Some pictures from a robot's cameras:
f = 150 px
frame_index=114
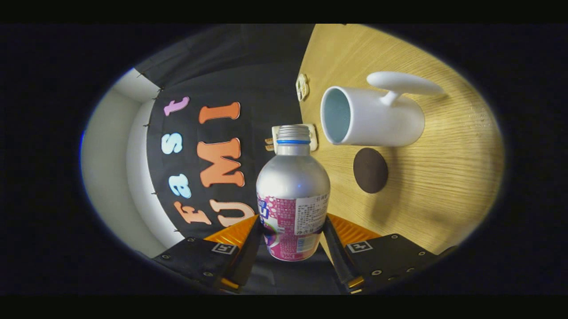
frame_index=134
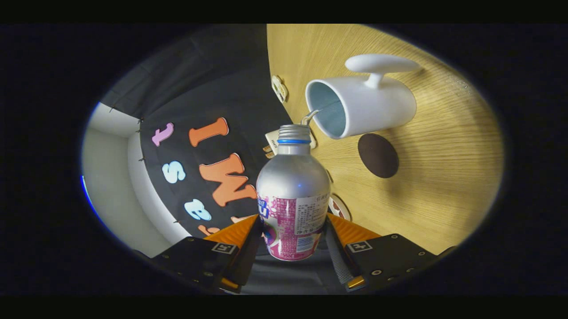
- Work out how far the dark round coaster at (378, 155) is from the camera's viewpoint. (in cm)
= 21.9
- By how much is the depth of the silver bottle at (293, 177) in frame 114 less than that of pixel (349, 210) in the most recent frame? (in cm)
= 38.8
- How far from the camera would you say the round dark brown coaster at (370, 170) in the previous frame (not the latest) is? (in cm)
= 23.1
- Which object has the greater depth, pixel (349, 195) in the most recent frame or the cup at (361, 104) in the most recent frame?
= pixel (349, 195) in the most recent frame
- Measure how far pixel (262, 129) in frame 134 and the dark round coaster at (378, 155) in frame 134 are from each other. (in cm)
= 76.8
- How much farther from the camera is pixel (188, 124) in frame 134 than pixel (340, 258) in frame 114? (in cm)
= 71.8
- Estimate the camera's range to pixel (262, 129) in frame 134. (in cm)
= 87.6
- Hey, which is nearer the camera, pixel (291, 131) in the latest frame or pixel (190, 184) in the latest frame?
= pixel (291, 131) in the latest frame
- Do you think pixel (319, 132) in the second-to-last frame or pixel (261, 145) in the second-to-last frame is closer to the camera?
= pixel (319, 132) in the second-to-last frame
